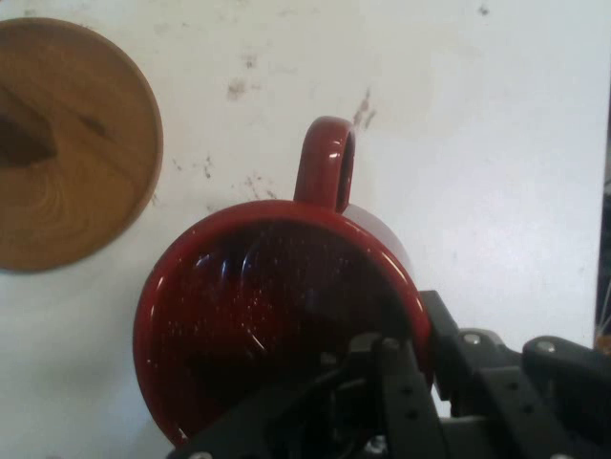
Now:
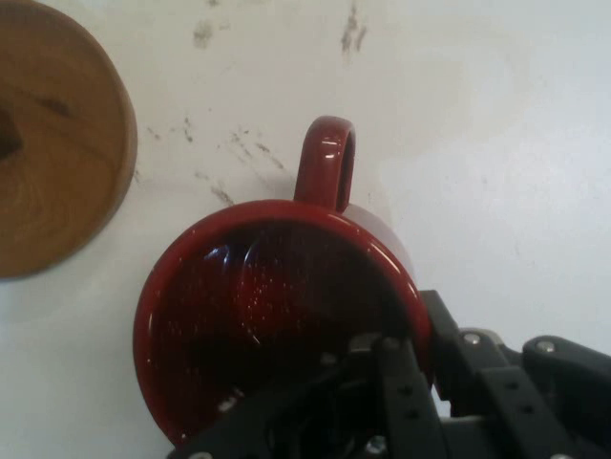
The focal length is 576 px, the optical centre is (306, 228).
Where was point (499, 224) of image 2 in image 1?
[462, 295]
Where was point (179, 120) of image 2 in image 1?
[202, 158]
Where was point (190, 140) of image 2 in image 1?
[208, 176]
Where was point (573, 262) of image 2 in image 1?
[519, 338]
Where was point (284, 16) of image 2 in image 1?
[308, 88]
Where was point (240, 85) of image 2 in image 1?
[260, 137]
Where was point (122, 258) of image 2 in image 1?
[127, 270]
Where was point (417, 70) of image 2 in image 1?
[413, 153]
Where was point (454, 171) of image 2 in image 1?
[431, 243]
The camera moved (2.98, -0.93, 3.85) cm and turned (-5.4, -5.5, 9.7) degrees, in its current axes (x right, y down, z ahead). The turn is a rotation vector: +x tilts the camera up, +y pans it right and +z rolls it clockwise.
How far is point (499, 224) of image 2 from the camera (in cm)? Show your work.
Match in image 1: (462, 295)
Lens distortion: small
With the camera's turn undone = (462, 295) rotated by (5.4, 5.5, -9.7) degrees = (527, 209)
Parallax in x = 527 - 499 = 28 px
Pixels from centre = 527 - 306 = 221 px
Depth = (focal length × move right - pixels from centre × move ahead) / parallax = (576 × 2.98 - 221 × 3.85) / 28 = (1716.48 - 850.85) / 28 = 865.63 / 28 = 30.9 cm
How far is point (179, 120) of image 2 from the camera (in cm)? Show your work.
Match in image 1: (202, 158)
Lens distortion: small
With the camera's turn undone = (202, 158) rotated by (5.4, 5.5, -9.7) degrees = (242, 118)
Parallax in x = 242 - 179 = 63 px
Pixels from centre = 242 - 306 = -64 px
Depth = (focal length × move right - pixels from centre × move ahead) / parallax = (576 × 2.98 - (-64) × 3.85) / 63 = (1716.48 - (-246.4)) / 63 = 1962.88 / 63 = 31.2 cm
